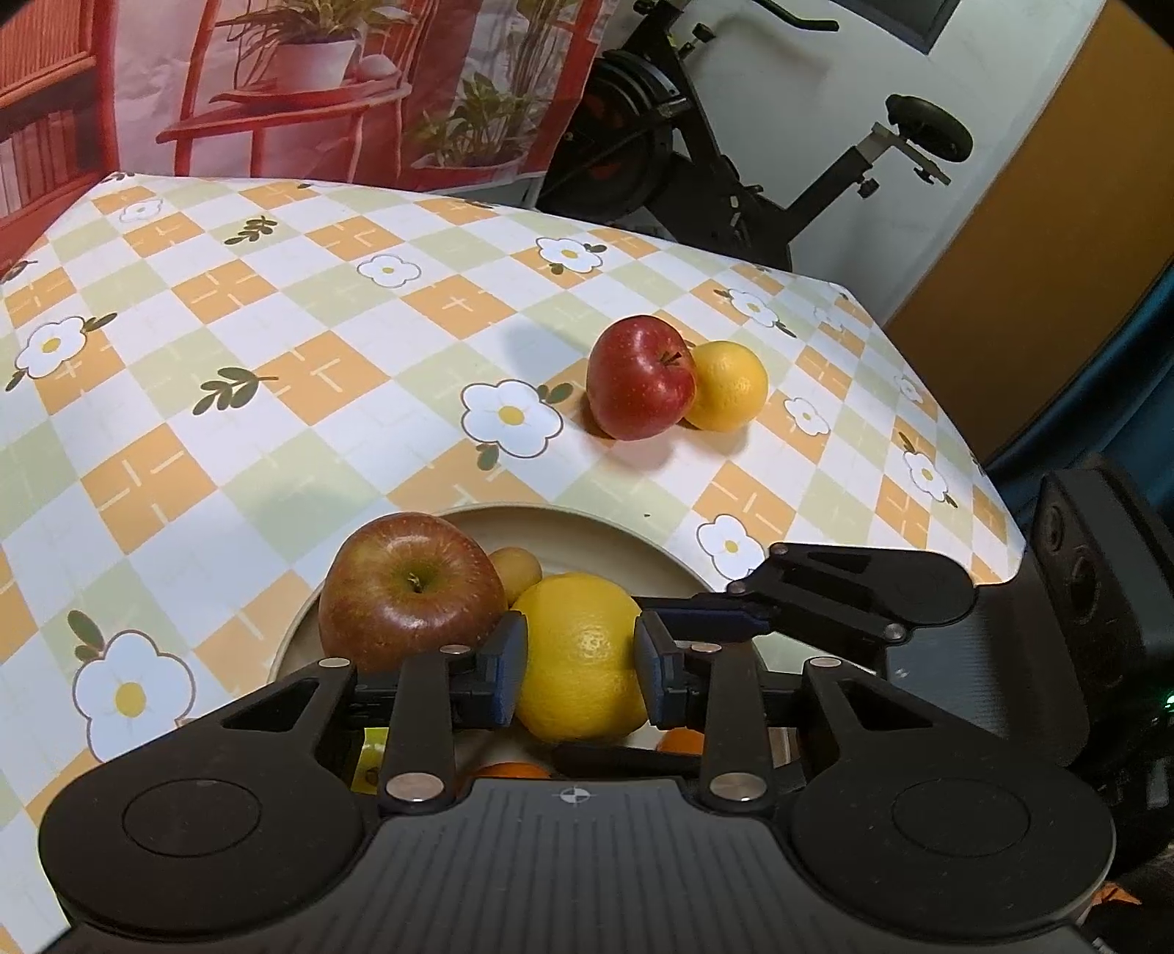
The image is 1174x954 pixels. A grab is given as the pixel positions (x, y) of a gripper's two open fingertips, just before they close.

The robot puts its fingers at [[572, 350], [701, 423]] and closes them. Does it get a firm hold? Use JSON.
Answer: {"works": true}

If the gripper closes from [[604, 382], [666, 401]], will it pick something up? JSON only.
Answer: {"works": false, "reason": "too_narrow"}

